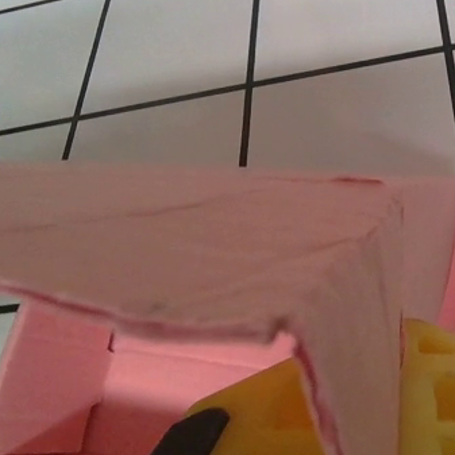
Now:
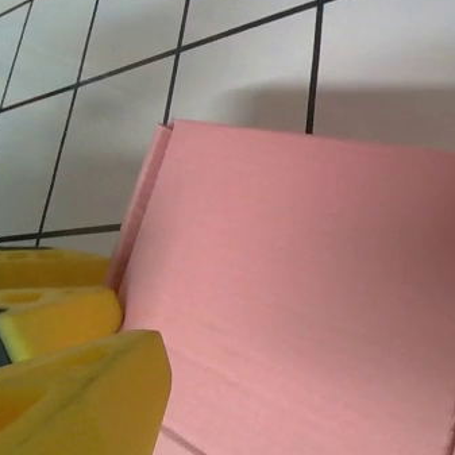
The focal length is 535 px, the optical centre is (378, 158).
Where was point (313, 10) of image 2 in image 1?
[240, 93]
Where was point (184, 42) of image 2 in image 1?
[81, 112]
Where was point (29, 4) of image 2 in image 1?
out of view
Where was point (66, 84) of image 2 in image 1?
out of view
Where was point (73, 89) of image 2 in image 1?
out of view
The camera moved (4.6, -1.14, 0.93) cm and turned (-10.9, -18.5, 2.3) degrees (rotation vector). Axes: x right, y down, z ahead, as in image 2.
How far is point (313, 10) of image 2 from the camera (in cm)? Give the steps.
In image 1: (240, 93)
Lens distortion: small
Corrected for the turn = (240, 93) rotated by (10.9, 18.5, -2.3) degrees = (410, -9)
Disparity in x = 410 - 313 = 97 px
Pixels from centre = 410 - 378 = 32 px
Depth = (focal length × move right - pixels from centre × move ahead) / disparity = (535 × 4.6 - 32 × 0.93) / 97 = (2461 - 29.76) / 97 = 2431.24 / 97 = 25.1 cm
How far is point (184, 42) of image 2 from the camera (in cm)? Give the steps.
In image 1: (81, 112)
Lens distortion: small
Corrected for the turn = (81, 112) rotated by (10.9, 18.5, -2.3) degrees = (270, 25)
Disparity in x = 270 - 184 = 86 px
Pixels from centre = 270 - 378 = -108 px
Depth = (focal length × move right - pixels from centre × move ahead) / disparity = (535 × 4.6 - (-108) × 0.93) / 86 = (2461 - (-100.44)) / 86 = 2561.44 / 86 = 29.8 cm
